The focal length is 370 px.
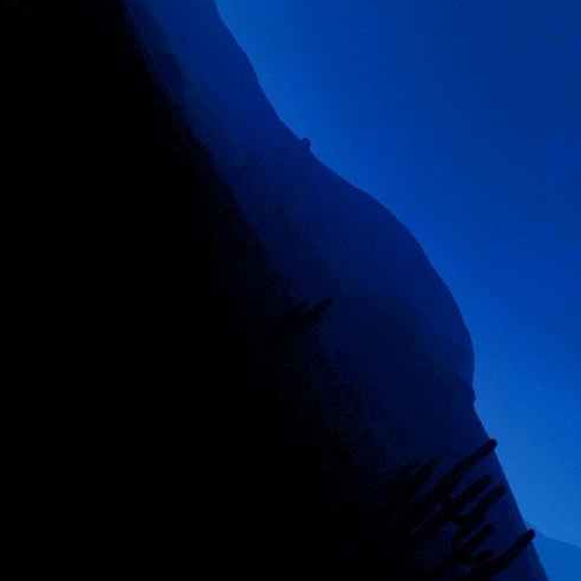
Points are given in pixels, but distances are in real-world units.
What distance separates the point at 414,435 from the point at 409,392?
19.6 feet

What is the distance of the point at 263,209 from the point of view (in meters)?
58.3

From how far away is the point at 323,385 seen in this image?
28581mm

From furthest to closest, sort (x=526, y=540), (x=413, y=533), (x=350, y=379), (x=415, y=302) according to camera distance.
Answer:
(x=415, y=302), (x=350, y=379), (x=413, y=533), (x=526, y=540)

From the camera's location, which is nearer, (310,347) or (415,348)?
(310,347)

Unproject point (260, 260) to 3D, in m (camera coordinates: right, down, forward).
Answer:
(-2.21, -2.22, 26.79)

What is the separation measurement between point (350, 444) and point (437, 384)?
33848mm

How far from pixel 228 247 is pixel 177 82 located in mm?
35435

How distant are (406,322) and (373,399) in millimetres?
19897

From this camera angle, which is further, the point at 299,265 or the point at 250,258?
the point at 299,265

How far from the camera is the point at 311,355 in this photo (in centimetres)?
2889

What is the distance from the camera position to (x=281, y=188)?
2699 inches

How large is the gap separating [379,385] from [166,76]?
46766 mm

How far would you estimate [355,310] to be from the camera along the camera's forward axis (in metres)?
57.6

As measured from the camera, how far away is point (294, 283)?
163ft

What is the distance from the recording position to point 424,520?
27.4 metres

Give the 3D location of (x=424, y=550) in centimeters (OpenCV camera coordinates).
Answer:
(764, 1479, 2338)

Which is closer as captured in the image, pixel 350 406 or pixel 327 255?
pixel 350 406

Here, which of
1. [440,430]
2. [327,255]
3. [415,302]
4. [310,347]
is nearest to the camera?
[310,347]

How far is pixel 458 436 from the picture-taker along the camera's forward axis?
52014 mm

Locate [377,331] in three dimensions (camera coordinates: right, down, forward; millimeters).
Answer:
(12390, 5764, 55682)

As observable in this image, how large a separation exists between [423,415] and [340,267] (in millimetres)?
29735

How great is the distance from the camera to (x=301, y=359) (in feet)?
89.2
